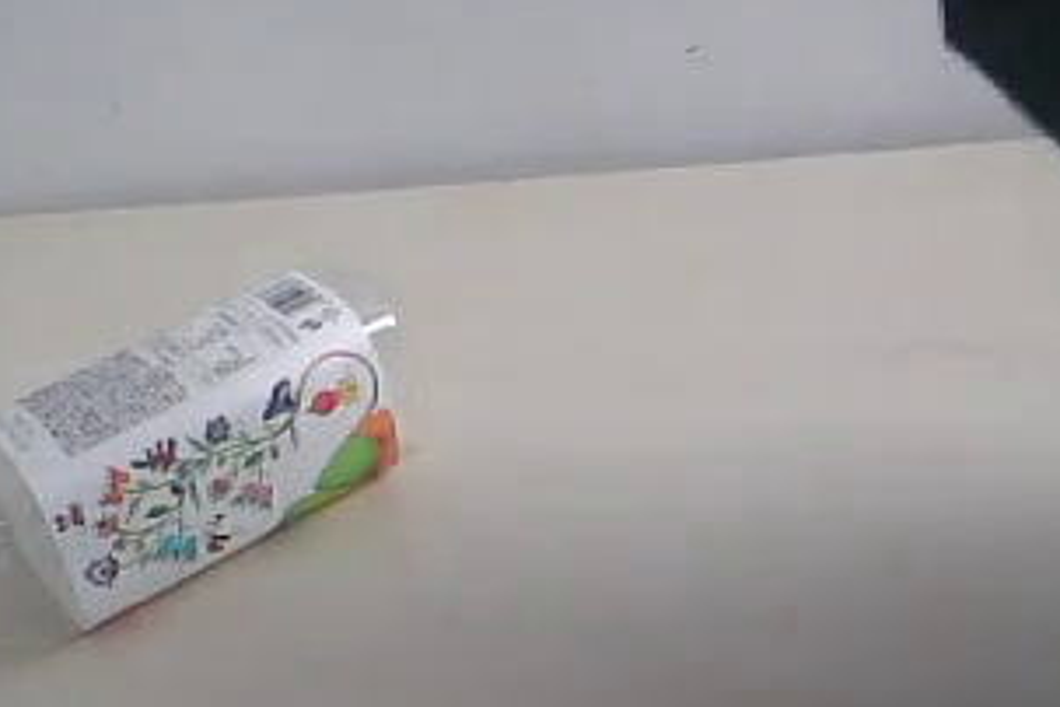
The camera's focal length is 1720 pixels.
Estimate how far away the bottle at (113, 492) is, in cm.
51.4
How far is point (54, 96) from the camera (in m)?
0.764
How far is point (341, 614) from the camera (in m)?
0.497
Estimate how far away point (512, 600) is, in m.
0.485
